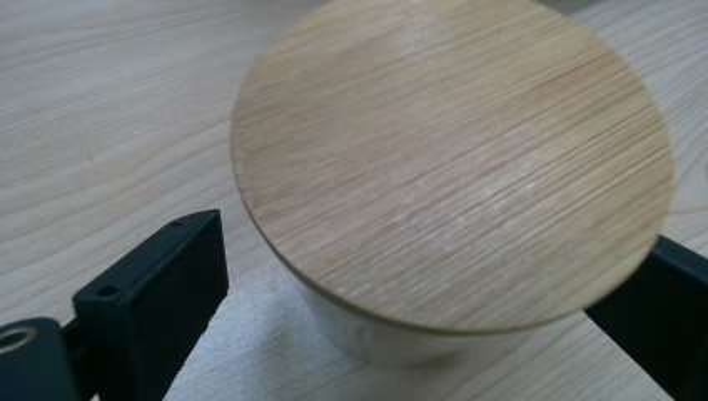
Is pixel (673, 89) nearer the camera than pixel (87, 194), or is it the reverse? Pixel (87, 194)
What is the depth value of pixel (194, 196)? 16.9 cm
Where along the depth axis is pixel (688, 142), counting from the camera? 18.7 cm
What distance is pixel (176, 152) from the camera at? 17.9 cm
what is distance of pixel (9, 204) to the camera 16.4 cm
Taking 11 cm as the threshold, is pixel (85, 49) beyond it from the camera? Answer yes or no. Yes
